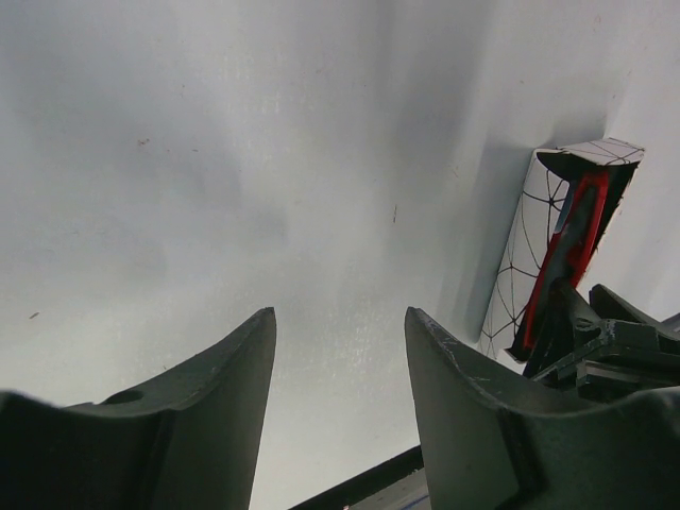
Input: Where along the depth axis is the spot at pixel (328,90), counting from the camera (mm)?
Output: 156 millimeters
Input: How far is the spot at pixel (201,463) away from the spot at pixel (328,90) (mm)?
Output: 131 millimeters
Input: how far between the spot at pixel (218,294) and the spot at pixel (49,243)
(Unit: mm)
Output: 63 millimeters
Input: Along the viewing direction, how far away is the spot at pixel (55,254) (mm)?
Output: 135 millimeters
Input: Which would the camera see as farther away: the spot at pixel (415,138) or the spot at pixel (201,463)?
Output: the spot at pixel (415,138)
